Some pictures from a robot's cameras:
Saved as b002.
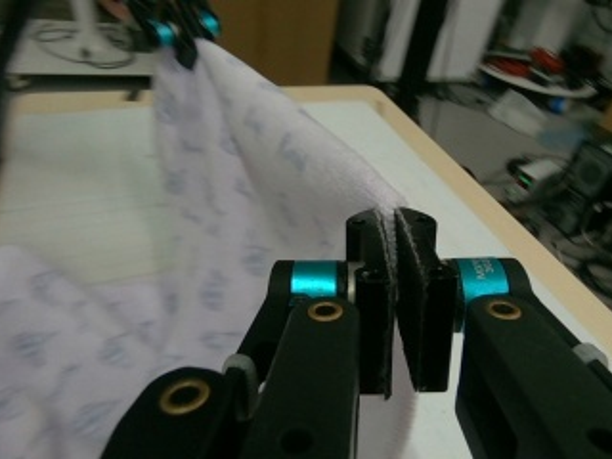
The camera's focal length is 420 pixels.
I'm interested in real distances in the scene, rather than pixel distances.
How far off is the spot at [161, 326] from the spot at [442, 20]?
1.23 m
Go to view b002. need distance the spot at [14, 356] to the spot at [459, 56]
2.72 m
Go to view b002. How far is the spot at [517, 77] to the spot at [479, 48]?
0.34 m
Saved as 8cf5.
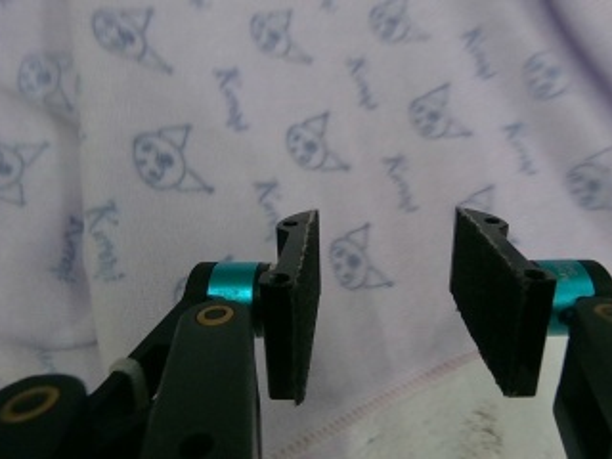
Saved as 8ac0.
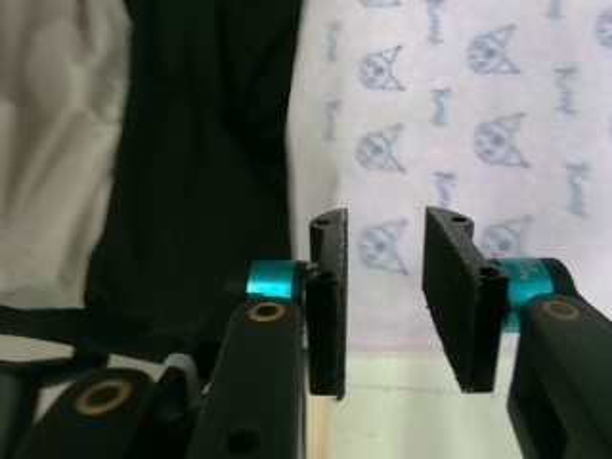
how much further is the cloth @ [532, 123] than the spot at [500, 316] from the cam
0.13 m
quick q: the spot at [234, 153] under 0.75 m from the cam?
Yes
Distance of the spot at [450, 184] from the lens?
0.21 m
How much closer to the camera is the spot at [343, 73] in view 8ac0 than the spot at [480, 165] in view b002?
1.75 m
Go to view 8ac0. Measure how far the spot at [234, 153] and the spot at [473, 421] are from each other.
0.24 m
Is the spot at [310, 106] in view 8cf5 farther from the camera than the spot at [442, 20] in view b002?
No
